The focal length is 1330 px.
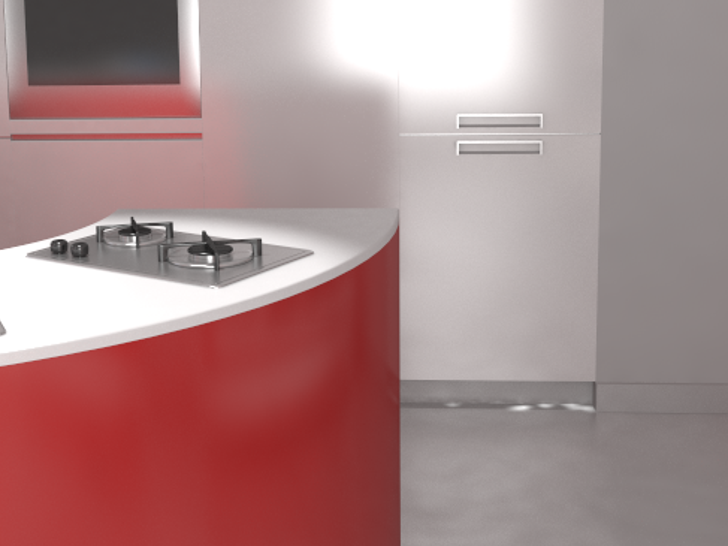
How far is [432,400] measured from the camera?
426cm

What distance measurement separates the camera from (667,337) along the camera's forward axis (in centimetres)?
414

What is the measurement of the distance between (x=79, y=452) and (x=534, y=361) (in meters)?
2.40

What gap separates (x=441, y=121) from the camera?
399 cm

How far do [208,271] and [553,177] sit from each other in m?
1.95

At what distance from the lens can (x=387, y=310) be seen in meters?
2.64

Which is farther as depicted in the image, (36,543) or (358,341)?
(358,341)

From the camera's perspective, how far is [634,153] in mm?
4002

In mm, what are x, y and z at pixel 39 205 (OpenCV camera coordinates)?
(-1010, -208, 4074)

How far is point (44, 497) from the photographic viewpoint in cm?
194

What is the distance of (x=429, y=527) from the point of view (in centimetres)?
338

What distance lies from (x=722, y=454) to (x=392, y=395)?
1499 millimetres

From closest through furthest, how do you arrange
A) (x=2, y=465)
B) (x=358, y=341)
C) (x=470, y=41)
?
(x=2, y=465)
(x=358, y=341)
(x=470, y=41)

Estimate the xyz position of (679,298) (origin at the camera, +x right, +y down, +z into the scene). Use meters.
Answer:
(0.95, 0.07, 4.11)

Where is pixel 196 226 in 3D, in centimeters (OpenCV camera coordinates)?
(-34, -9, 266)

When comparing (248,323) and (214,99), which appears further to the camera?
(214,99)

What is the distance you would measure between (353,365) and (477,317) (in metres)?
1.73

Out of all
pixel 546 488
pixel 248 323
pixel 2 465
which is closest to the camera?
pixel 2 465

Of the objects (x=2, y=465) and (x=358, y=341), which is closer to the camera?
(x=2, y=465)

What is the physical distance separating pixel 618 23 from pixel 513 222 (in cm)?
67

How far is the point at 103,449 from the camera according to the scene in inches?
78.0

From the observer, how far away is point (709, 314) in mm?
4118

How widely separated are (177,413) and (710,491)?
1.99 metres
